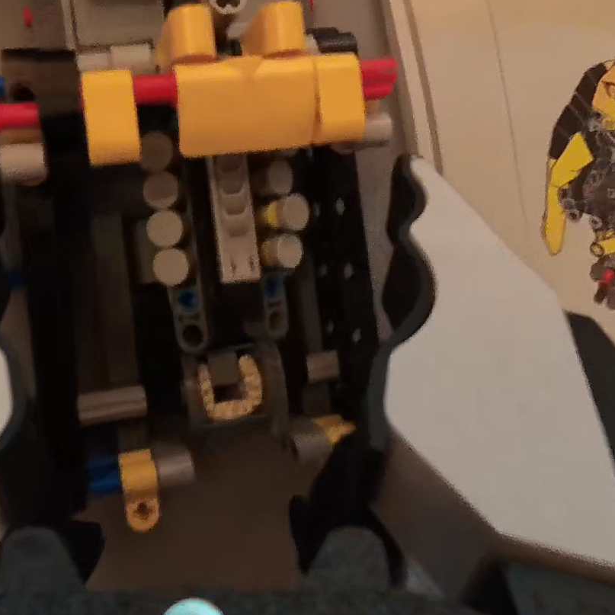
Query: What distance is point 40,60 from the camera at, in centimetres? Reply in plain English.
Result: Measured from the camera, point 40,60 is 10.0 cm away.
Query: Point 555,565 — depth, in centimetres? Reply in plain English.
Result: The image puts point 555,565 at a depth of 6.8 cm.
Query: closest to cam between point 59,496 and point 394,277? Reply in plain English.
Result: Of point 59,496 and point 394,277, nearest the camera position is point 394,277.
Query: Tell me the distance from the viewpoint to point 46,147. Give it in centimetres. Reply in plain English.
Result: The z-distance from the camera to point 46,147 is 10.6 cm.
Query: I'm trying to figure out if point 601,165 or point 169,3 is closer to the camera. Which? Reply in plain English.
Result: In the depth comparison of point 601,165 and point 169,3, the closer one is point 169,3.
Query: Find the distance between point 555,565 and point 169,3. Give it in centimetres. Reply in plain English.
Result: A string stretched from point 555,565 to point 169,3 would measure 12.0 cm.
